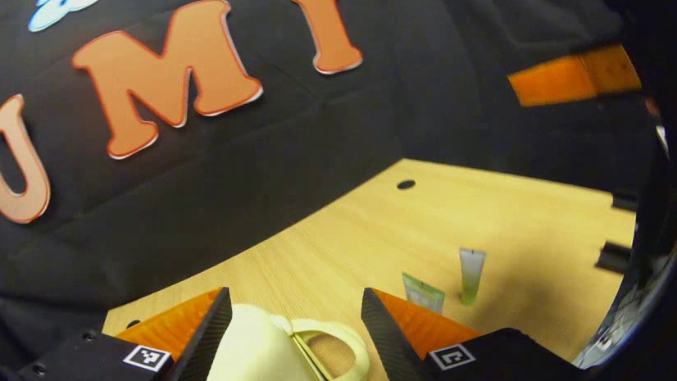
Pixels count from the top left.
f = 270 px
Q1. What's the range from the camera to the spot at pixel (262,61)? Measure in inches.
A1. 19.2 inches.

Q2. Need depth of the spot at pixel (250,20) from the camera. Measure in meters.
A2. 0.424 meters.

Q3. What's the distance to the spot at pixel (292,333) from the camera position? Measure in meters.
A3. 0.283 meters.

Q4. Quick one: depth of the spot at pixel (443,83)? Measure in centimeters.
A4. 63.8 centimeters.

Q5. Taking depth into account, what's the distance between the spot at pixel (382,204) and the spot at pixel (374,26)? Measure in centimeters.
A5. 49.4 centimeters.

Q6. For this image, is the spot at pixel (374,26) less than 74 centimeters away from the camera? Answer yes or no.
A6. Yes.

